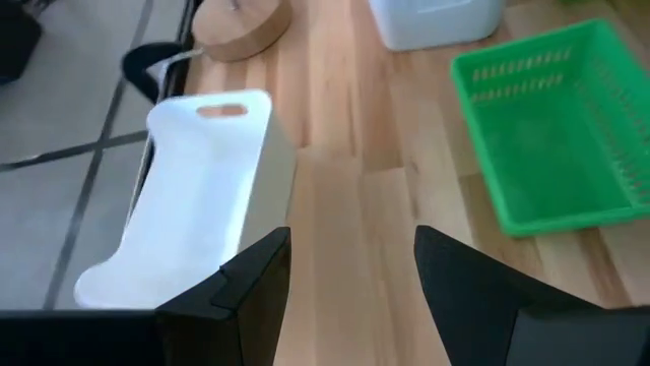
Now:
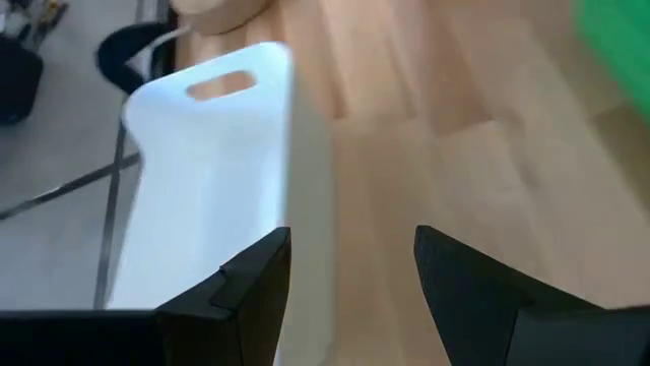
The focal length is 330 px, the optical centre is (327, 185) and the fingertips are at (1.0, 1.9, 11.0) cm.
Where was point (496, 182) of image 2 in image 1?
[395, 211]
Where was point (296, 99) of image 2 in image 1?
[271, 134]
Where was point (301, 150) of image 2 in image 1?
[268, 168]
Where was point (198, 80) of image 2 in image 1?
[206, 104]
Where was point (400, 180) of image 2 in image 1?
[336, 199]
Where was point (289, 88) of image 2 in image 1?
[269, 127]
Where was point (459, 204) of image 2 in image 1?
[370, 223]
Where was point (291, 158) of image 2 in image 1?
[261, 175]
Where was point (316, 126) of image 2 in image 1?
[284, 151]
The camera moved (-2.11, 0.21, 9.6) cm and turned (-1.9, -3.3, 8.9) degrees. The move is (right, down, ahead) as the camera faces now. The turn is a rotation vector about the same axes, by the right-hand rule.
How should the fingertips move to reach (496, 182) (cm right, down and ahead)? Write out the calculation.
In image 1: (395, 211)
Lens distortion: small
With the camera's turn undone = (395, 211) rotated by (1.9, 3.3, -8.9) degrees = (417, 188)
Disparity in x = 417 − 496 = -79 px
Pixels from centre = 417 − 327 = 90 px
Depth = (focal length × move right − pixels from centre × move ahead) / disparity = (330 × (-2.11) − 90 × 9.6) / (-79) = (-696.3 − 864) / (-79) = -1560.3 / (-79) = 19.8 cm
Right of the camera = (x − centre x) × depth / focal length = (496 − 327) × 19.8 / 330 = 10.1 cm
Down from the camera = (y − centre y) × depth / focal length = (182 − 185) × 19.8 / 330 = -0.2 cm
Offset = (right, down, depth) − fingertips = (10.1, -0.2, 19.8) − (1.0, 1.9, 11.0) = (9.1, -2.1, 8.8) cm
Between the fingers? no
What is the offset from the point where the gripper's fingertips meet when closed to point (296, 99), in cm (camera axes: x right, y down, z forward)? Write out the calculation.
In image 1: (271, 134)
Lens distortion: small
With the camera's turn undone = (271, 134) rotated by (1.9, 3.3, -8.9) degrees = (282, 131)
Disparity in y = 131 − 99 = 32 px
Pixels from centre = 131 − 185 = -54 px
Depth = (focal length × move down − pixels from centre × move ahead) / disparity = (330 × 0.21 − (-54) × 9.6) / 32 = (69.3 − (-518.4)) / 32 = 587.7 / 32 = 18.4 cm
Right of the camera = (x − centre x) × depth / focal length = (296 − 327) × 18.4 / 330 = -1.7 cm
Down from the camera = (y − centre y) × depth / focal length = (99 − 185) × 18.4 / 330 = -4.8 cm
Offset = (right, down, depth) − fingertips = (-1.7, -4.8, 18.4) − (1.0, 1.9, 11.0) = (-2.7, -6.7, 7.4) cm
Between the fingers? no
